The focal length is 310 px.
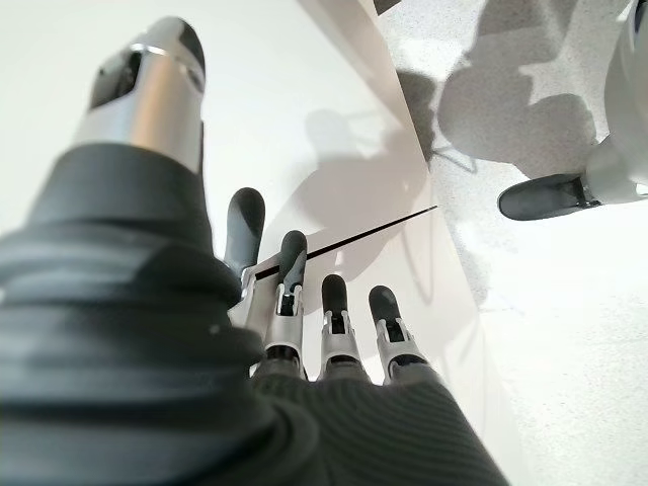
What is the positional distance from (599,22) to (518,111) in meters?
0.150

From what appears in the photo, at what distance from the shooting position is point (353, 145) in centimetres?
31.1

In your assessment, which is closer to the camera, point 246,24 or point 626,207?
point 246,24

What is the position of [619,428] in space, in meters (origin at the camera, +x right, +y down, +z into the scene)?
(0.486, 0.317, 0.506)

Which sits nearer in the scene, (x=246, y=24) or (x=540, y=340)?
(x=246, y=24)

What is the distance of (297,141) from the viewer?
222mm

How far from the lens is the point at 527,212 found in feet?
1.771

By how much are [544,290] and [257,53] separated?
586mm

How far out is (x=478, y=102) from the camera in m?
0.568

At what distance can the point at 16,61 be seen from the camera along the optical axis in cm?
9.6

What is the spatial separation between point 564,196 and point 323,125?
45.6 cm

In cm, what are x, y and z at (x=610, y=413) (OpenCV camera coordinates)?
(47.5, 29.5, 51.2)

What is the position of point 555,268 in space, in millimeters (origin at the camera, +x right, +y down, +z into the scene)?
(407, 72, 535)

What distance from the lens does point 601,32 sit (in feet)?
1.585

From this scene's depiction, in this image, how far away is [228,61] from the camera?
0.596ft

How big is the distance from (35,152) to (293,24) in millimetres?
238

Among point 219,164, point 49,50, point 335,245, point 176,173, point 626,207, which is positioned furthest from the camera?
point 626,207

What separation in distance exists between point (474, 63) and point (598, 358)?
0.520m

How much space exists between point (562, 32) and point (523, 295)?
1.380 ft

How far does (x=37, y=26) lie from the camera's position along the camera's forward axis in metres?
0.104

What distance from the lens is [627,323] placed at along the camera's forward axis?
1.625 feet

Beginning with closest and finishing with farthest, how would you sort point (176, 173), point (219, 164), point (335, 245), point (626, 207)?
point (176, 173)
point (219, 164)
point (335, 245)
point (626, 207)

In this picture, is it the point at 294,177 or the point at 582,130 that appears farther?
the point at 582,130
